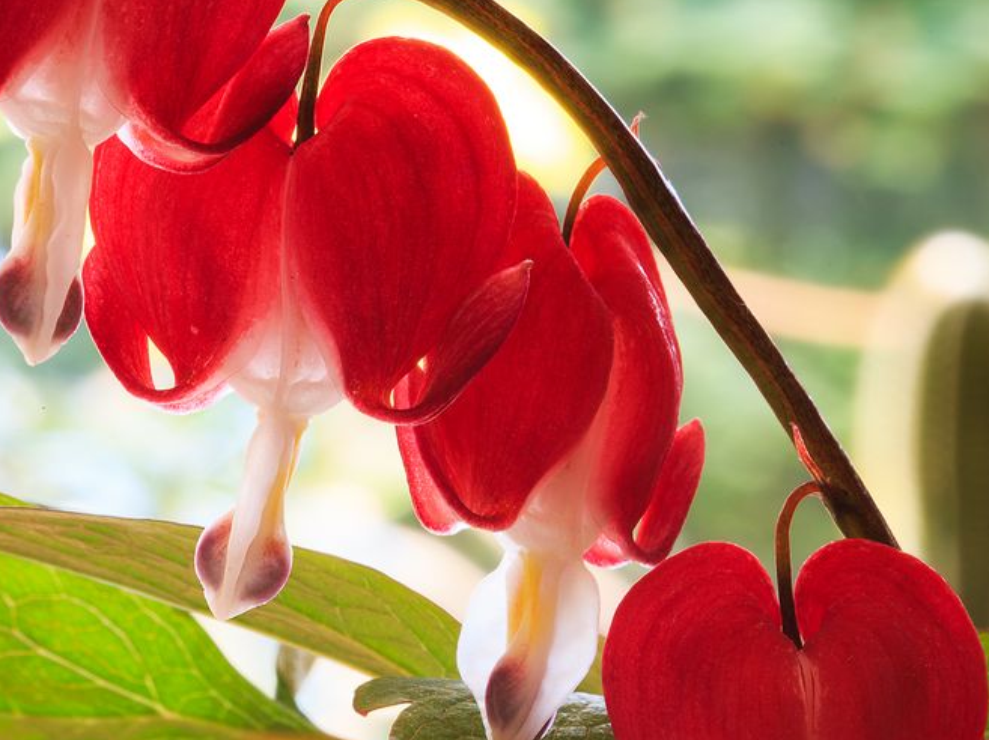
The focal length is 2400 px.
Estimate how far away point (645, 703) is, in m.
0.13
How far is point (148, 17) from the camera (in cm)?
12.2
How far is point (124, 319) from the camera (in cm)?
13.2
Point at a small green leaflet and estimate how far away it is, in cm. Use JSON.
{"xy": [116, 555], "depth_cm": 14.6}
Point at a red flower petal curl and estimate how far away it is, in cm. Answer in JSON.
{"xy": [637, 385], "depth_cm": 13.1}
